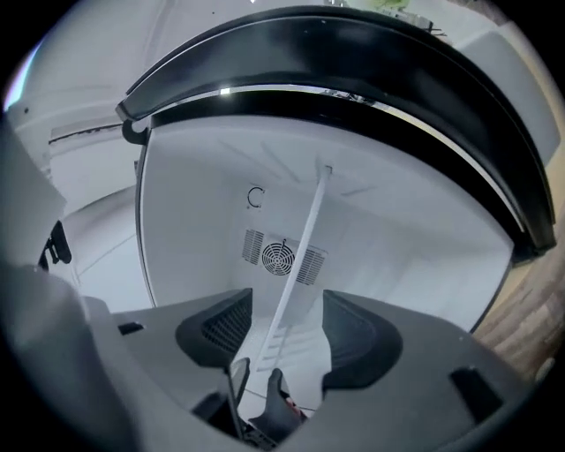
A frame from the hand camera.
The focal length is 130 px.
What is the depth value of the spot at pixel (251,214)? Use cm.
30 centimeters

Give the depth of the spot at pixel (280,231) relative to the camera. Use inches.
11 inches

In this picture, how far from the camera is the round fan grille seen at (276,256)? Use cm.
30 centimeters

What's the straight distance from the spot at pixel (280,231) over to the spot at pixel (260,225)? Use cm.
5 centimeters

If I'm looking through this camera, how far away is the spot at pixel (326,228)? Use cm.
27 centimeters

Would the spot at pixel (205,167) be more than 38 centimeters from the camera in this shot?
nope

